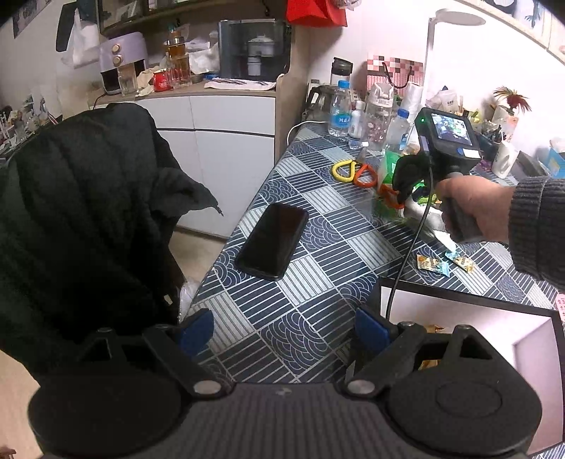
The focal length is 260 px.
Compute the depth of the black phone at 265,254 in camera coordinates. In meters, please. 0.405 m
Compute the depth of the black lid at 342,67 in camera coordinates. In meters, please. 0.709 m
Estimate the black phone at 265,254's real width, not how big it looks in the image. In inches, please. 3.0 in
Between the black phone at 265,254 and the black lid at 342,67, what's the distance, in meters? 0.714 m
